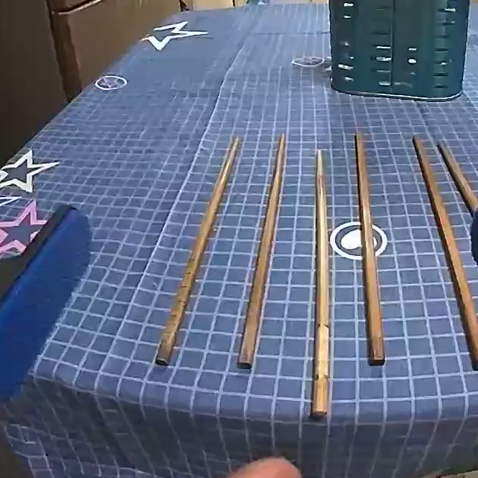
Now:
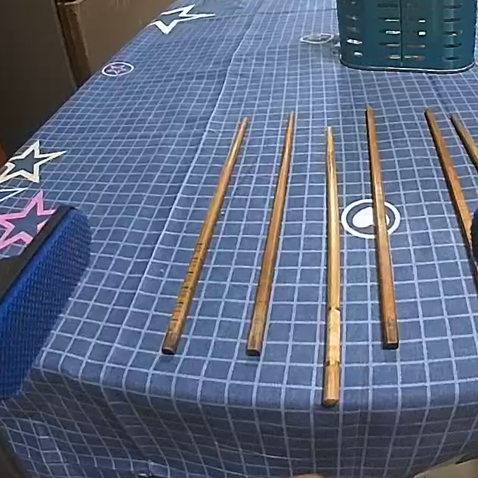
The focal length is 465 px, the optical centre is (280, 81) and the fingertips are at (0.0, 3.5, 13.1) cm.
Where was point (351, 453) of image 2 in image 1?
[336, 464]
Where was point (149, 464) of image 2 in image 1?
[135, 472]
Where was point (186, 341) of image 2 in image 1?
[179, 352]
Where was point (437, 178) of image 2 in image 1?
[423, 204]
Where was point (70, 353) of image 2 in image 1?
[64, 361]
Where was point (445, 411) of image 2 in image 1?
[428, 425]
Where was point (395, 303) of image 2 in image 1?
[381, 321]
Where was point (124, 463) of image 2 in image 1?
[110, 470]
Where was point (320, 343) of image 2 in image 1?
[309, 358]
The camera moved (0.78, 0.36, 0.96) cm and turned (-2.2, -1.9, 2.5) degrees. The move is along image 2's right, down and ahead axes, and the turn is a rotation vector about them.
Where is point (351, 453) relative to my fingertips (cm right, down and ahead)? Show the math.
Match in image 1: (336, 464)
Lens distortion: too large to triangulate
Estimated depth ≈ 17.4 cm
Right of the camera ≈ 3.5 cm
Down from the camera ≈ 18.5 cm
From the fingertips = (right, down, depth) - fingertips = (3.5, 18.5, 17.4) - (0.0, 3.5, 13.1) = (3.5, 15.0, 4.3) cm
Would the fingertips close on that exact spot? no
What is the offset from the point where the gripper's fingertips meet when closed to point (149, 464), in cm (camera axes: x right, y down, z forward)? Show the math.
Match in image 1: (135, 472)
Lens distortion: large, but it mostly cancels out here
Without the rotation = (135, 472) rotated by (2.2, 1.9, -2.5) degrees = (172, 445)
Parallax in x = 172 - 149 = 23 px
Pixels from centre = 172 - 280 = -108 px
Depth = (focal length * move right - pixels from centre * move ahead) / parallax = (465 * 0.78 - (-108) * 0.96) / 23 = (362.7 - (-103.68)) / 23 = 466.38 / 23 = 20.3 cm
Right of the camera ≈ -8.1 cm
Down from the camera ≈ 23.5 cm
From the fingertips = (right, down, depth) - fingertips = (-8.1, 23.5, 20.3) - (0.0, 3.5, 13.1) = (-8.1, 20.0, 7.2) cm
Would the fingertips close on that exact spot? no
